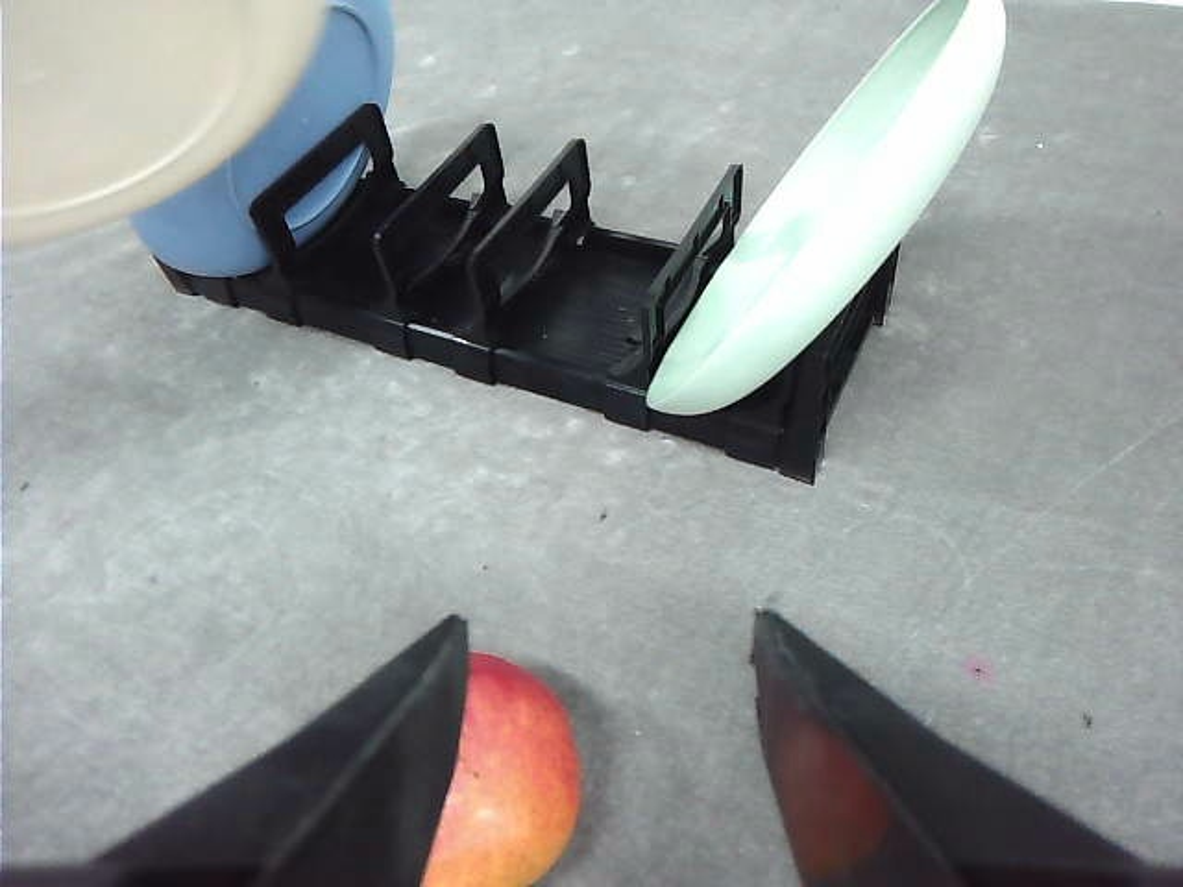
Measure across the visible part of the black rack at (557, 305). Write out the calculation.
Actual size ≈ 12.3 cm
Opposite edges: (495, 381), (567, 144)
Size in pixels = √((567 − 495)² + (381 − 144)²) = 248 px
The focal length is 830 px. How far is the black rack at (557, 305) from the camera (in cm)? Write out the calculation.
Depth = focal length × actual size ÷ size in pixels = 830 × 12.3 ÷ 248 = 41.2 cm
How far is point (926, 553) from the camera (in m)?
0.336
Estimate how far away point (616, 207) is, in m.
0.506
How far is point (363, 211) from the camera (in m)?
0.502
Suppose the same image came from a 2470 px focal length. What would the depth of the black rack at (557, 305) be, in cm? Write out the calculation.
Depth = focal length × actual size ÷ size in pixels = 2470 × 12.3 ÷ 248 = 122.5 cm
